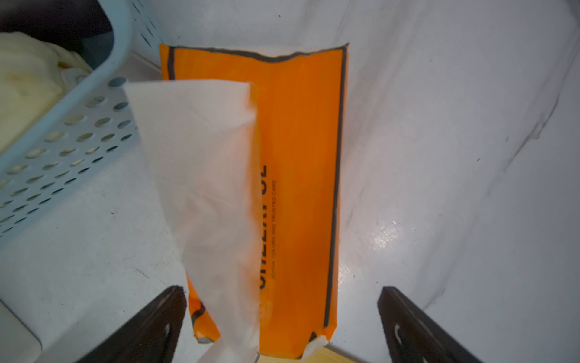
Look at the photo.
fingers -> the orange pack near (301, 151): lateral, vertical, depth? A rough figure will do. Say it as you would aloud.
One centimetre to the right, six centimetres up and three centimetres forward
